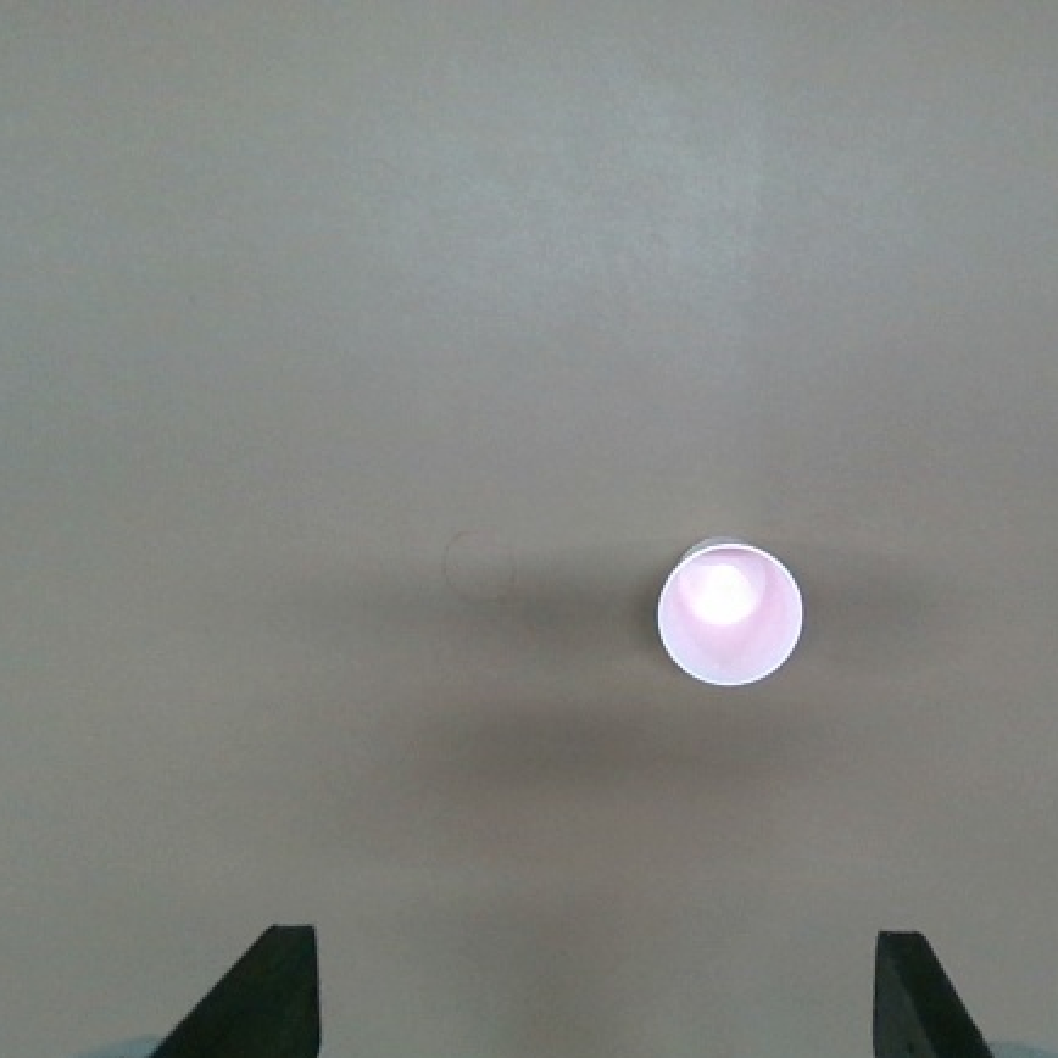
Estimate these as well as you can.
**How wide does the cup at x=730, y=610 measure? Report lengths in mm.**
81

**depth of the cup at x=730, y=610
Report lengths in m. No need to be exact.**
0.56

